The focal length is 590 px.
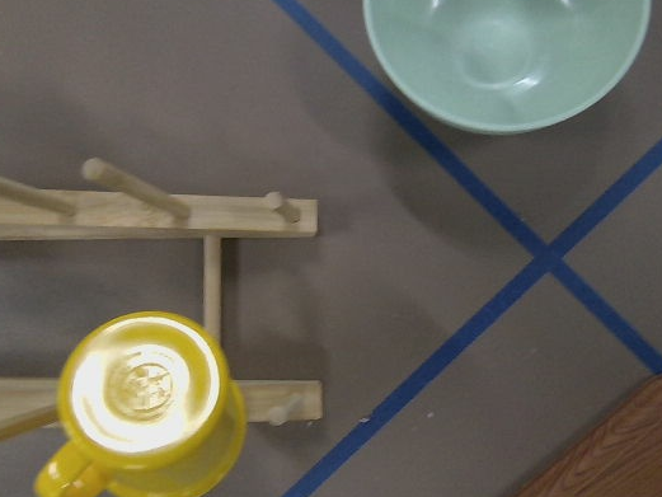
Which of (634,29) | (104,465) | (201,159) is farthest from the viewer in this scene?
(201,159)

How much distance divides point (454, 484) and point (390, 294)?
10.8 centimetres

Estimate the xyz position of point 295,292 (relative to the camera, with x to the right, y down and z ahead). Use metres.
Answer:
(-0.020, 0.025, 0.338)

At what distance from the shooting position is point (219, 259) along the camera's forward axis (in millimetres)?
339

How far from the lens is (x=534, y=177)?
32.4 cm

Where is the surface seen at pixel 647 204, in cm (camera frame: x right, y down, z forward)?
(17.1, -2.4, 31.4)

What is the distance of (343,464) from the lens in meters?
0.33

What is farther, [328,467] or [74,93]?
[74,93]

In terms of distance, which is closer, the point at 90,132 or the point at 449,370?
the point at 449,370

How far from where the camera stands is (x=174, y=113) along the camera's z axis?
359 mm

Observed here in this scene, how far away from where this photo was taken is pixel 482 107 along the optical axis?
306 millimetres

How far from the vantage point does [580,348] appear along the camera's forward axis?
31.2 cm

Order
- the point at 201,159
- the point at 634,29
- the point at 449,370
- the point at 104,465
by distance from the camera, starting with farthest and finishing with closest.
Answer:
the point at 201,159
the point at 449,370
the point at 634,29
the point at 104,465

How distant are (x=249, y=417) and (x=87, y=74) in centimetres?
23.3

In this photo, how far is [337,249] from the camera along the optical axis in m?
0.34

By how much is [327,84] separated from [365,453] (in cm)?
21.1

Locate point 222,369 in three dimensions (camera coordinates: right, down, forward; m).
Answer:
(-0.044, 0.049, 0.243)

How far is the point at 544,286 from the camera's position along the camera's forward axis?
1.044 ft

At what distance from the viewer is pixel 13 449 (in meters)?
0.35

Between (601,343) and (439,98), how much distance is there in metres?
0.16

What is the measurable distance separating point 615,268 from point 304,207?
171 mm

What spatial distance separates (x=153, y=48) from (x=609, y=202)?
0.28m

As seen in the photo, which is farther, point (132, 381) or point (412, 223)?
point (412, 223)
